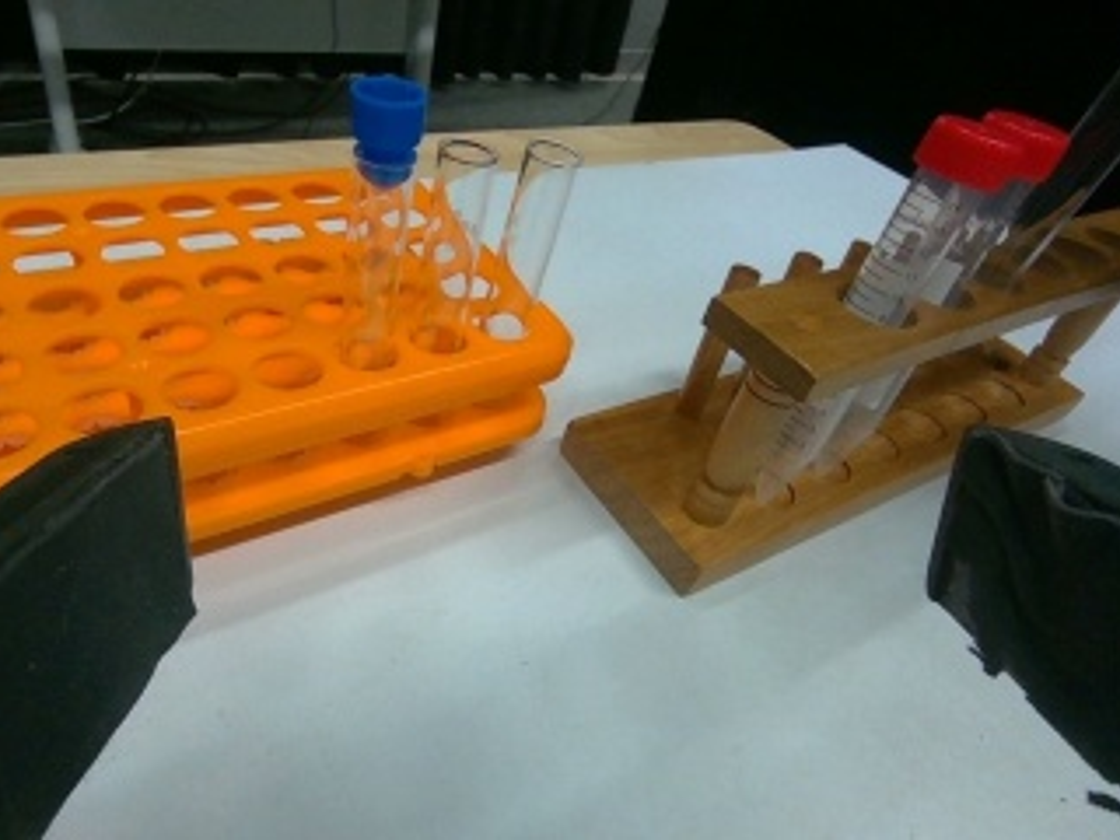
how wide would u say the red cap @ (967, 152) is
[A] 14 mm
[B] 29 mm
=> [A] 14 mm
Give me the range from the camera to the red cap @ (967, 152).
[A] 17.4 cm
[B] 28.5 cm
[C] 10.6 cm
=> [A] 17.4 cm
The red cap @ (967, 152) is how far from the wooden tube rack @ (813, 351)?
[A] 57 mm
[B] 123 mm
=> [A] 57 mm
